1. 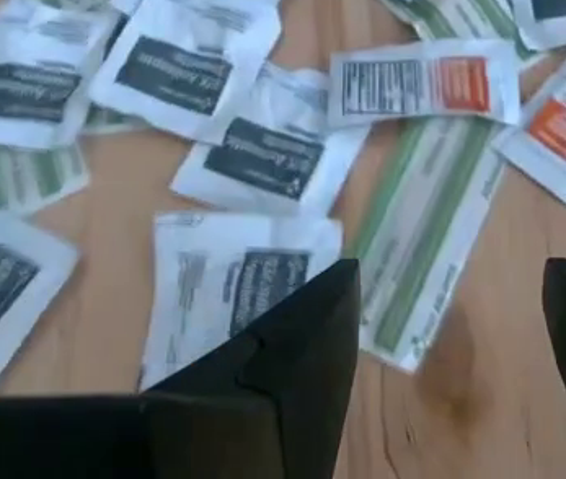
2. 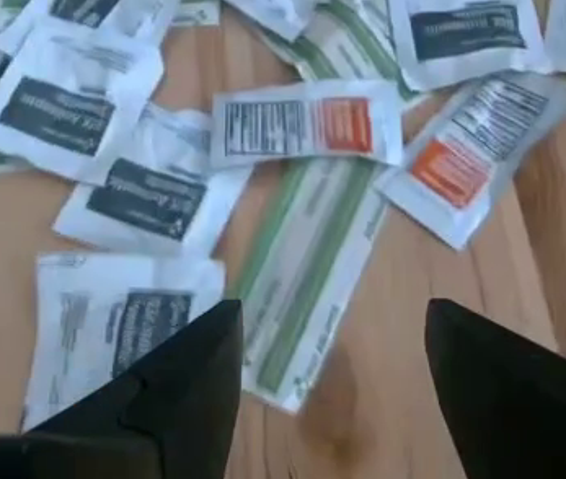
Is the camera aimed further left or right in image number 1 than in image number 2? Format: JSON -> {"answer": "left"}
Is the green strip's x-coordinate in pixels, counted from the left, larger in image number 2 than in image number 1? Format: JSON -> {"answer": "no"}
